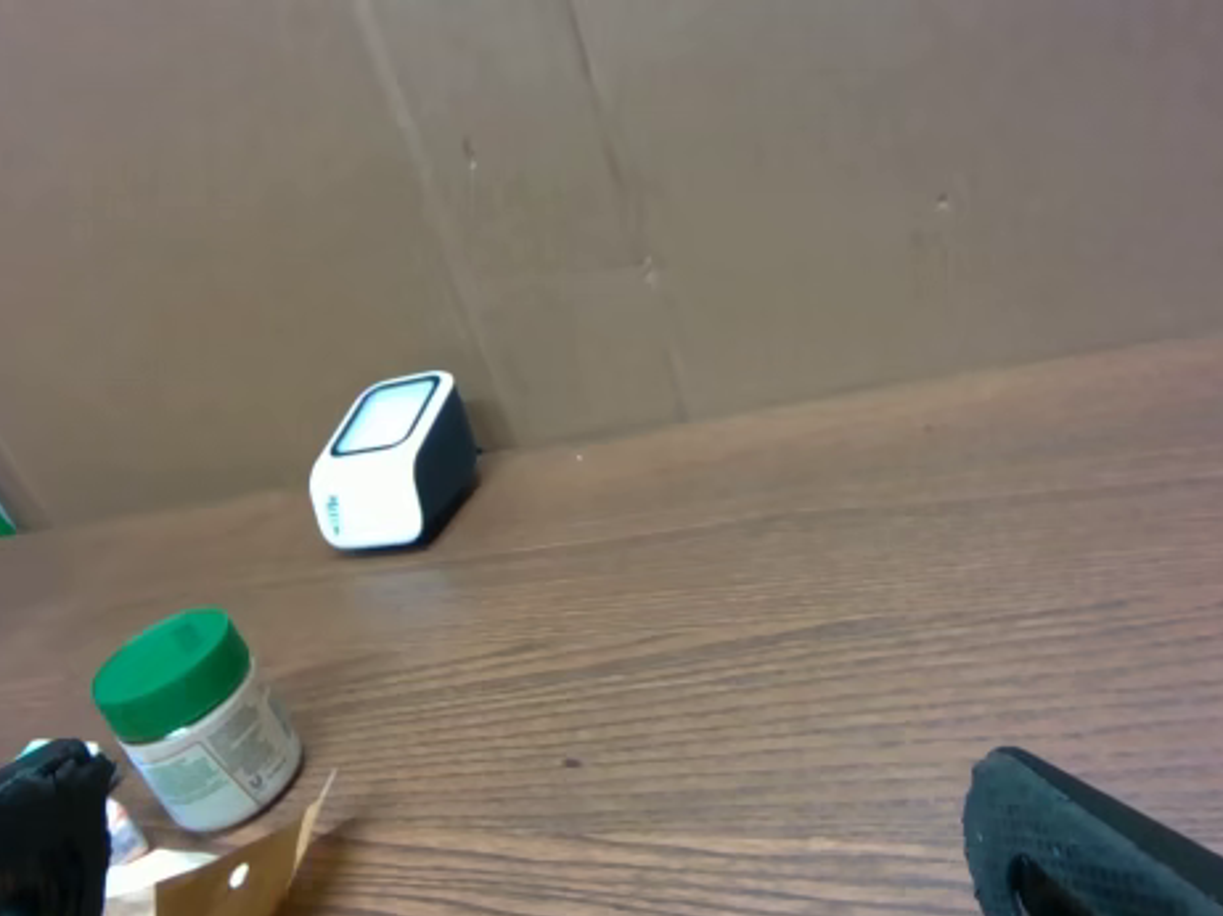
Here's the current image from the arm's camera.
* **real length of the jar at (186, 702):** 0.10 m.
